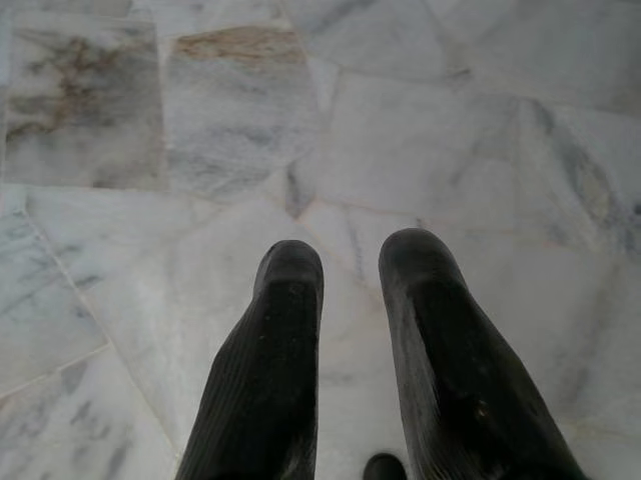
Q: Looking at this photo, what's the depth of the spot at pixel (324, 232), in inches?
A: 29.4
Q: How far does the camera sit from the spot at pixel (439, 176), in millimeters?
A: 815
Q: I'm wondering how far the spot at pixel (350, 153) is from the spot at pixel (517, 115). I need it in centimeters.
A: 37.4
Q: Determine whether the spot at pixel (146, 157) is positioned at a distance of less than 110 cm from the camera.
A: yes
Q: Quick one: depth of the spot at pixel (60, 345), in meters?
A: 0.678
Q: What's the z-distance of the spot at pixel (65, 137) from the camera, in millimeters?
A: 826
